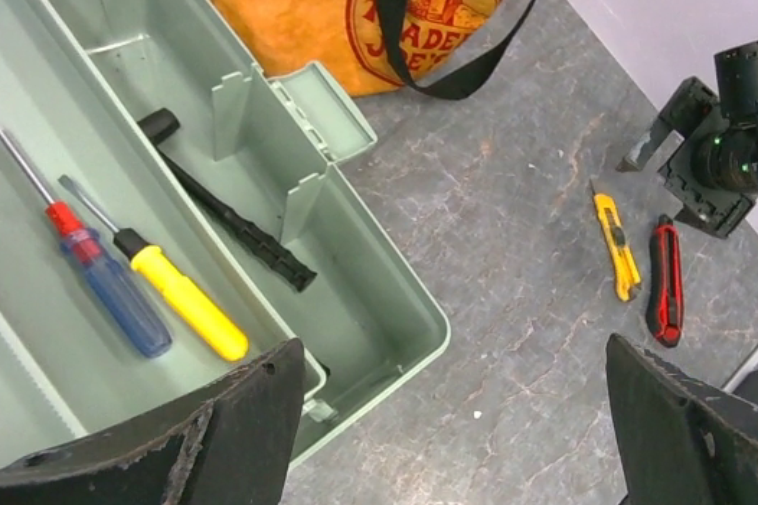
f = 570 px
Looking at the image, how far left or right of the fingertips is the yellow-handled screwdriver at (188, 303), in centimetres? Estimate: 15cm to the left.
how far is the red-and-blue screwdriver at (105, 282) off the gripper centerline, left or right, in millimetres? About 196mm to the left, I think.
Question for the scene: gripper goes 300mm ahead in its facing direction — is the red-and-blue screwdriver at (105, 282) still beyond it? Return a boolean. false
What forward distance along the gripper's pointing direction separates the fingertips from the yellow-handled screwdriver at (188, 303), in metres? 0.11m.
